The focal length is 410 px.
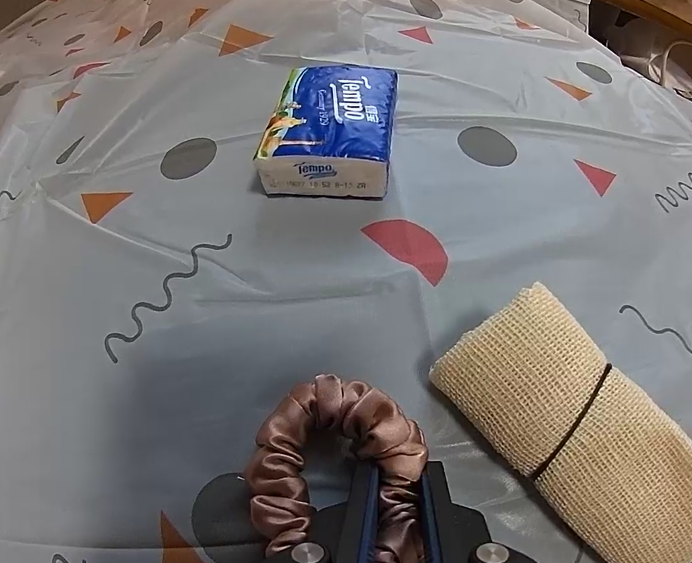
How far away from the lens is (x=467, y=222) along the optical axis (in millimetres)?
172

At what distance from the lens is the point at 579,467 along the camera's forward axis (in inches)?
3.68

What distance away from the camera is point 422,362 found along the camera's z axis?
0.138 metres

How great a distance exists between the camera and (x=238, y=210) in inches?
7.05

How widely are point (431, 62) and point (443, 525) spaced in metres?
0.265

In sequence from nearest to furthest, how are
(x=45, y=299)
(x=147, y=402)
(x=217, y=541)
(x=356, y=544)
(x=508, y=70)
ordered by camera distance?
(x=356, y=544)
(x=217, y=541)
(x=147, y=402)
(x=45, y=299)
(x=508, y=70)

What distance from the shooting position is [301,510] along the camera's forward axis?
4.02 inches

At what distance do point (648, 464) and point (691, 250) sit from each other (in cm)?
14.8

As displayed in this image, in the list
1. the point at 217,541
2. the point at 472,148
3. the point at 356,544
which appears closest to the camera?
the point at 356,544

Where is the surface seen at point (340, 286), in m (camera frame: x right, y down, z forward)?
(-0.002, 0.002, 0.156)

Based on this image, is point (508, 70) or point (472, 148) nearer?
point (472, 148)

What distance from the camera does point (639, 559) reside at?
0.079 m

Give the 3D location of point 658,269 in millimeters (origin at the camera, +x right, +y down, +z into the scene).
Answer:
(150, -13, 159)

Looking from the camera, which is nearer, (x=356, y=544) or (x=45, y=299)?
(x=356, y=544)

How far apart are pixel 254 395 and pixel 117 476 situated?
0.199 feet

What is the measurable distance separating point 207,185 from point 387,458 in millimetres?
149

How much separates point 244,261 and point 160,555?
0.114 meters

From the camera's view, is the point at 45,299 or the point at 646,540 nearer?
the point at 646,540

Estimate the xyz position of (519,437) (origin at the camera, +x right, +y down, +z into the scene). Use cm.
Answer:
(4.9, 4.3, 10.4)

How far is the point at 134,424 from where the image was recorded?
129 mm

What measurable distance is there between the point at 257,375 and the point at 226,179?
0.101 m

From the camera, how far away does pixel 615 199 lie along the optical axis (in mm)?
183

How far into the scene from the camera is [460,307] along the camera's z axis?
0.491 feet
